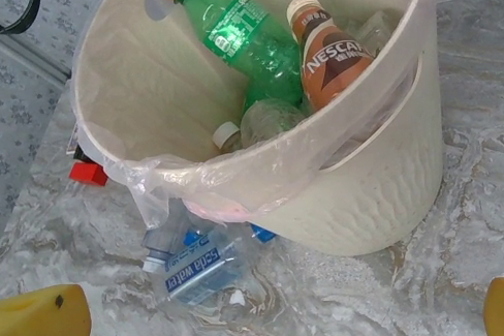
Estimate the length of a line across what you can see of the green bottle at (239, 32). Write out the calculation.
Actual size ≈ 6.0 cm
Edges: (212, 51), (268, 13)
Size in the image = √((268 − 212)² + (51 − 13)²) = 68 px
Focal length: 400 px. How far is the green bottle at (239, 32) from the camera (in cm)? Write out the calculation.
Distance = focal length × actual size / size in the image = 400 × 6.0 / 68 = 35.3 cm
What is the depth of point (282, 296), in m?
0.47
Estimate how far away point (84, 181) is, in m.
0.67
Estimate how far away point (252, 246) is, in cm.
50.6
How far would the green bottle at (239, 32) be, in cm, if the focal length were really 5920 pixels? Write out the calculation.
Distance = focal length × actual size / size in the image = 5920 × 6.0 / 68 = 522.4 cm
